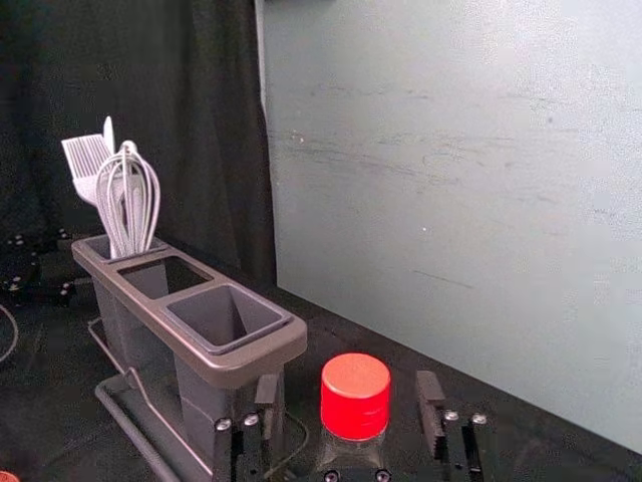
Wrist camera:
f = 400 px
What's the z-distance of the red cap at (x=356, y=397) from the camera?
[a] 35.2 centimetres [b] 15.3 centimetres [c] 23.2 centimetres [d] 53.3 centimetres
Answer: [b] 15.3 centimetres
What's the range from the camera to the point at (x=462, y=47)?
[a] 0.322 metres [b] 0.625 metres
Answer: [b] 0.625 metres
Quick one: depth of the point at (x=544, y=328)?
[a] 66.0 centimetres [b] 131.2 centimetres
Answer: [a] 66.0 centimetres
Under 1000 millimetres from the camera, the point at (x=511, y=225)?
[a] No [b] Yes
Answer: [b] Yes
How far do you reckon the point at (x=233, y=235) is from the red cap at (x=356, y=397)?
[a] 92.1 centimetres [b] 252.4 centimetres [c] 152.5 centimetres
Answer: [a] 92.1 centimetres
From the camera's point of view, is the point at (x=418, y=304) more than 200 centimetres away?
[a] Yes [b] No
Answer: [b] No
